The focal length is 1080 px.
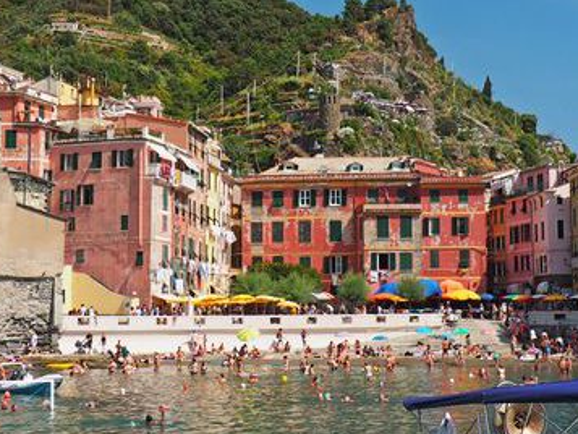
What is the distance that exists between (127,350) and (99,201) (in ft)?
53.5

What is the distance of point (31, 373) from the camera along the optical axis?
185 ft

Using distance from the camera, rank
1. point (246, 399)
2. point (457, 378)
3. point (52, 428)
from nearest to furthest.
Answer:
1. point (52, 428)
2. point (246, 399)
3. point (457, 378)

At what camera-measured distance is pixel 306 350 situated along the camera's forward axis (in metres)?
66.7

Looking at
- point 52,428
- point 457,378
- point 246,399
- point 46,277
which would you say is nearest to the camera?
point 52,428

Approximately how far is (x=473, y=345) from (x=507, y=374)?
13567 mm

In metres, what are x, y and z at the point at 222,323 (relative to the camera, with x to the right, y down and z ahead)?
(-4.23, 6.81, 69.87)

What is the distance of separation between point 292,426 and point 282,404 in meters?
7.25

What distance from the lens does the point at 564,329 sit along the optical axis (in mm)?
72524

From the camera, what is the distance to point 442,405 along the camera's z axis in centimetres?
2030

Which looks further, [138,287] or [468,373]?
[138,287]

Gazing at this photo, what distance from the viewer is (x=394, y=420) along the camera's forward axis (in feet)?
128

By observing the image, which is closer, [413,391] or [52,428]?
[52,428]

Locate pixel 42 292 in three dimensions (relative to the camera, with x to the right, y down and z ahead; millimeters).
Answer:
(-14734, 4508, 65776)

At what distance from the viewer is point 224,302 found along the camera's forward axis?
7418cm

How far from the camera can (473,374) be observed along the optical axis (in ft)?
188

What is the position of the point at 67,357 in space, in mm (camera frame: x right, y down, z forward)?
(-12752, 8064, 63182)

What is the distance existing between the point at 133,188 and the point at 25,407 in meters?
33.9

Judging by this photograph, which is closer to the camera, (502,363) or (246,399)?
(246,399)

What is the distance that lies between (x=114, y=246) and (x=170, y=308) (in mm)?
5974

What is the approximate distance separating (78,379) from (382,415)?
70.2 ft

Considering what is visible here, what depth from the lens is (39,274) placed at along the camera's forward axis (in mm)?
66081

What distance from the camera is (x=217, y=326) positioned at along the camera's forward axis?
229 feet
